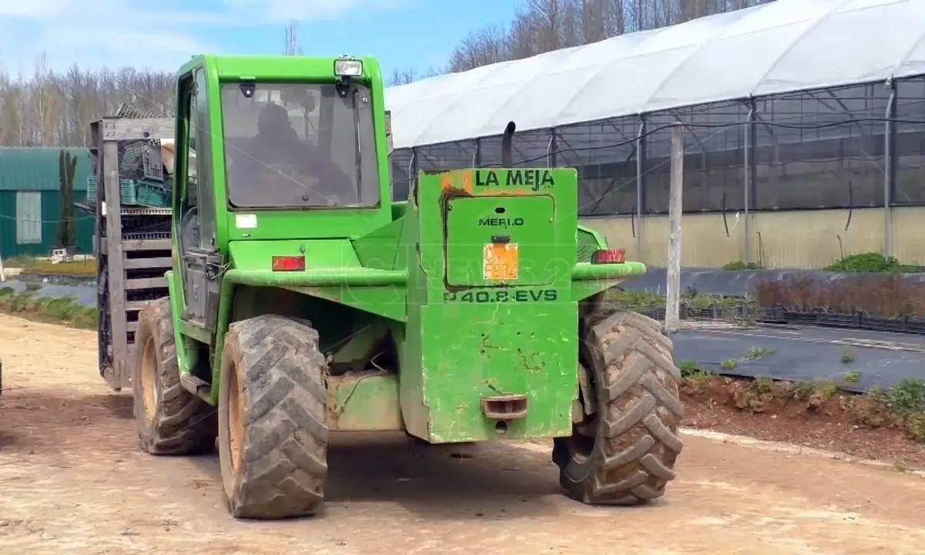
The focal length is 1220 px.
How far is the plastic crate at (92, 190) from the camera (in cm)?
1258.6
